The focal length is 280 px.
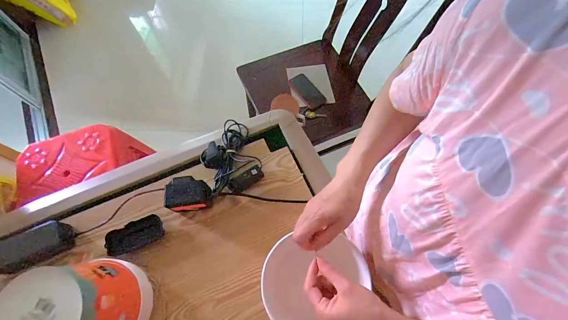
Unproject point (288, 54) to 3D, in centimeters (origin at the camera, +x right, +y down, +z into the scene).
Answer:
(1.9, -45.3, 121.8)

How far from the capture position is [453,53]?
252 millimetres

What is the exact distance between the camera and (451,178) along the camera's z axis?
0.262 meters

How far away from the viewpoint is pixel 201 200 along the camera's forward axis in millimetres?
571

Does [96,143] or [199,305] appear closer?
[199,305]

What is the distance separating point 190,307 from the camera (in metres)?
0.530

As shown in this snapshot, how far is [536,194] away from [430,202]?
0.283 feet

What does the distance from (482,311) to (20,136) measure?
2.120 m

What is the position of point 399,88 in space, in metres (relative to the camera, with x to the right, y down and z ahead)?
(0.140, -0.086, 0.342)

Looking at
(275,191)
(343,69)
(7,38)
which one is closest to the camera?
(275,191)

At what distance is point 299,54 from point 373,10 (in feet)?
1.289

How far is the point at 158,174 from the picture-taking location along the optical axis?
635 mm

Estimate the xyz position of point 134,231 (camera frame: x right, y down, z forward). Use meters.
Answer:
(-0.299, 0.142, 0.567)

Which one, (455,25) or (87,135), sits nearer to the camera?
(455,25)

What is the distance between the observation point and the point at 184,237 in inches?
22.94

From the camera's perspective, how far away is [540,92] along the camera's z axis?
0.195 m

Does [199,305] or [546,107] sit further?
[199,305]

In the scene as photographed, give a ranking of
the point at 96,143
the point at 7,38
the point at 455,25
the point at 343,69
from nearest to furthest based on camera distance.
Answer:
the point at 455,25, the point at 96,143, the point at 343,69, the point at 7,38

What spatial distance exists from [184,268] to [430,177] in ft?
1.587

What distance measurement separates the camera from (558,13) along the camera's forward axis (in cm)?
18.3

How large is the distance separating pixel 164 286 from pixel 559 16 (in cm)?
64.1

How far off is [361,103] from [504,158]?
2.826ft

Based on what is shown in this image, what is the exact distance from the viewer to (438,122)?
0.276 m
